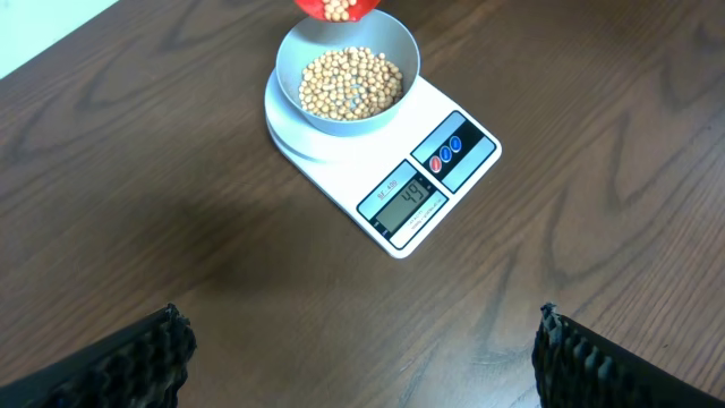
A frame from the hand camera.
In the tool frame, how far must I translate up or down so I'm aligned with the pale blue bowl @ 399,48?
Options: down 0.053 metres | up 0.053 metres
up 0.053 metres
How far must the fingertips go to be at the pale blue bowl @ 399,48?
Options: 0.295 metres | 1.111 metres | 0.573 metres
0.295 metres
